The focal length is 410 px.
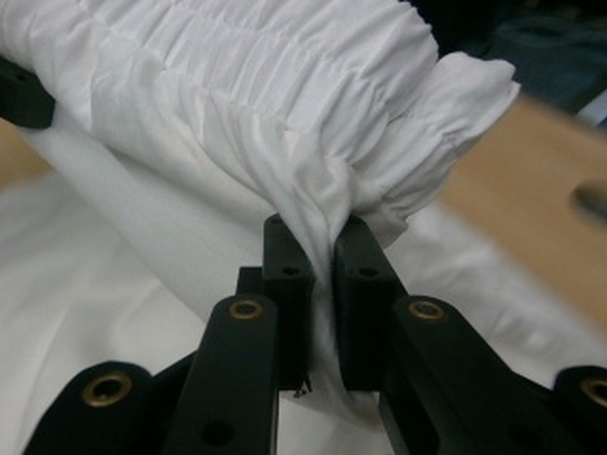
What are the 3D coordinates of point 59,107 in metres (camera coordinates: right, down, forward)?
(-0.098, -0.048, 0.157)

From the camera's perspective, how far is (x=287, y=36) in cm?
10.5

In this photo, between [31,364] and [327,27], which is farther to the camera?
[31,364]

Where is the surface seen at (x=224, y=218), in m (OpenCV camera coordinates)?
(-0.024, -0.003, 0.125)

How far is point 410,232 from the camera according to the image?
32.1 centimetres

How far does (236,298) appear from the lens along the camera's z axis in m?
0.07

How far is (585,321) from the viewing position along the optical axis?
28.1 cm

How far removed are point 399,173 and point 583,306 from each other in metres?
0.25

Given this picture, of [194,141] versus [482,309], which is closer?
[194,141]

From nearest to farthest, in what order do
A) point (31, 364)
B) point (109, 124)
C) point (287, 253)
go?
point (287, 253) < point (109, 124) < point (31, 364)

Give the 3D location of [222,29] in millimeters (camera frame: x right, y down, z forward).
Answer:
(-23, -56, 115)

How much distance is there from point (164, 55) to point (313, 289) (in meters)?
0.09

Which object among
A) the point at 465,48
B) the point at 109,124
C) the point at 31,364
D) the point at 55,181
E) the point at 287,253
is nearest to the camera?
the point at 287,253

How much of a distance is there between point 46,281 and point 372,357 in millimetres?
280

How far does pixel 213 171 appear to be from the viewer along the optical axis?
4.42 inches

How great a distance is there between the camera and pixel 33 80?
141 mm

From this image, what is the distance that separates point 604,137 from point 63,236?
0.48m

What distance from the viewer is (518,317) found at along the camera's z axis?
0.28 m

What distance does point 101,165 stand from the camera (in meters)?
0.15

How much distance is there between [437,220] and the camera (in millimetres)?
330

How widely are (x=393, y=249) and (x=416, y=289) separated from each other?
3.6cm

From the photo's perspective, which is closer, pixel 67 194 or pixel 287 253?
pixel 287 253
